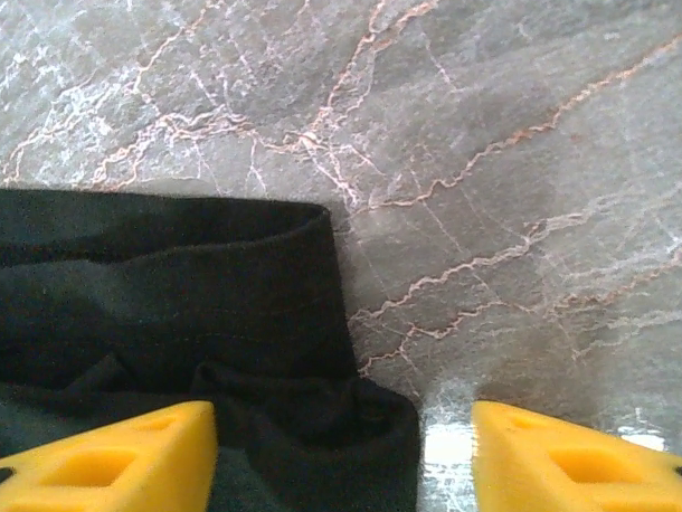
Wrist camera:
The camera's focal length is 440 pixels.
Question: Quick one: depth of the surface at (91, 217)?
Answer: The depth is 10.4 cm.

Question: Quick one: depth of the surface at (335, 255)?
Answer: The depth is 9.3 cm.

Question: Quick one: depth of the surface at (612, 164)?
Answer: The depth is 7.6 cm.

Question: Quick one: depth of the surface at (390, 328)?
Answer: The depth is 9.3 cm.

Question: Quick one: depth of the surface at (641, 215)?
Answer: The depth is 7.6 cm.

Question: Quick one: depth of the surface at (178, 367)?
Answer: The depth is 10.0 cm.

